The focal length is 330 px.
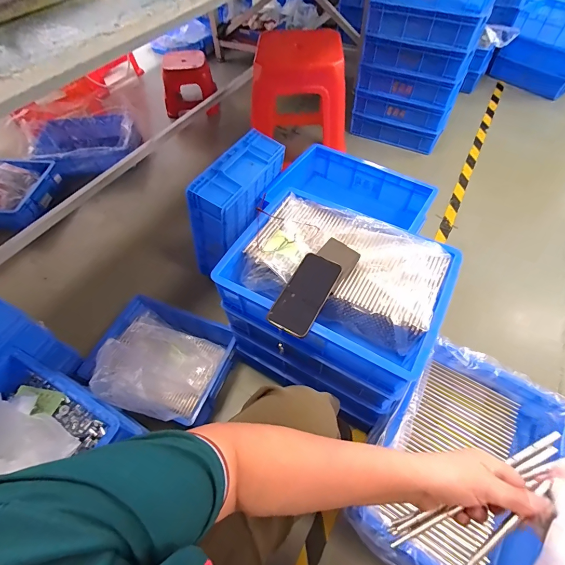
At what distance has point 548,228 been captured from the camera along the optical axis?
1.214 meters

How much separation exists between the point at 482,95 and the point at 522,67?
0.229 meters

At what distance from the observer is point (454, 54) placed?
1165 mm

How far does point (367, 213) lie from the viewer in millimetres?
1034

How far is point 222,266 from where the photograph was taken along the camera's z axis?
63.9cm

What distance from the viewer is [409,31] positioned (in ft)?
3.873

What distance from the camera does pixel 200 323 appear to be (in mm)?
926

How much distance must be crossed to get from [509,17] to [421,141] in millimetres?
909

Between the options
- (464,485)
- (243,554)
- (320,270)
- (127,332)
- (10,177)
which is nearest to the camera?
(464,485)

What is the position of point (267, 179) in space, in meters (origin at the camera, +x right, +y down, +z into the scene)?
(-0.041, -0.282, 0.896)

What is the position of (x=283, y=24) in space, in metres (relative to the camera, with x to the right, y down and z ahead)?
(0.005, -1.535, 1.939)

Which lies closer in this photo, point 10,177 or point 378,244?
point 378,244

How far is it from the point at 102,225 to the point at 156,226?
19.0cm

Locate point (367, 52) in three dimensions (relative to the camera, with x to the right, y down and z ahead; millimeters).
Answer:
(335, -910, 1286)

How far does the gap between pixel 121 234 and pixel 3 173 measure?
47.7 centimetres

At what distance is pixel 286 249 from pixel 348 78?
1.746m

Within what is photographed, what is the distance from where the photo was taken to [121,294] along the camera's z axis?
1.250 metres

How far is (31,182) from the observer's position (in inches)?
50.28

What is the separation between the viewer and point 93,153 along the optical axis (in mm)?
1365

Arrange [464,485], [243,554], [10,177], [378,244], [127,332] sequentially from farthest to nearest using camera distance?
[10,177] → [127,332] → [378,244] → [243,554] → [464,485]

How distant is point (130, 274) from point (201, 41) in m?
1.626

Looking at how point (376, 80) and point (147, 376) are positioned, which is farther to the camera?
point (376, 80)
